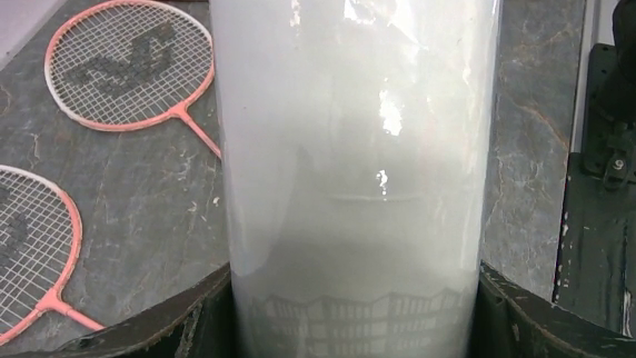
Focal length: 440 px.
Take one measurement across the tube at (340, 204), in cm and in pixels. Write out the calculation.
True span ≈ 5.7 cm
Endpoints: (227, 204), (482, 204)
Apparent span = 482 − 227 = 255 px
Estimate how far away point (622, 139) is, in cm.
47.0
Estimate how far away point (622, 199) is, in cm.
45.2
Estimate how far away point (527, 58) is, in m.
0.550
